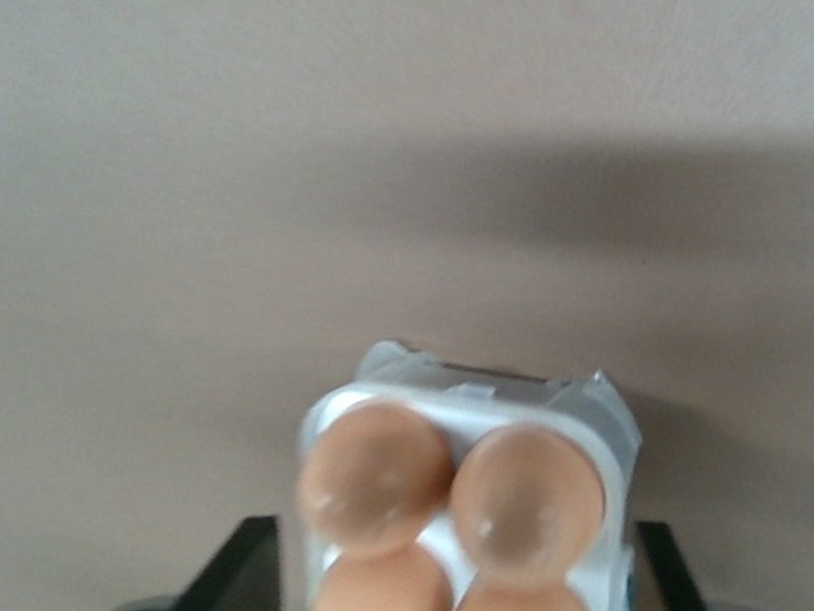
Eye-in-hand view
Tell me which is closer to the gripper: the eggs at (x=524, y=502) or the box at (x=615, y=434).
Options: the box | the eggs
the eggs
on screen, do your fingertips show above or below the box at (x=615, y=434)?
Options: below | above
below
